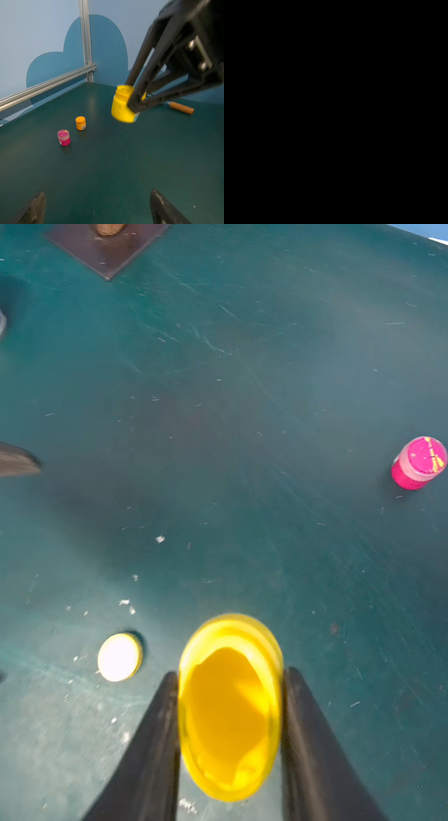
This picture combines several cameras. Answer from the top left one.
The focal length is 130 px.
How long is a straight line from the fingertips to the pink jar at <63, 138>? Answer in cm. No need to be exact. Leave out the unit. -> 27
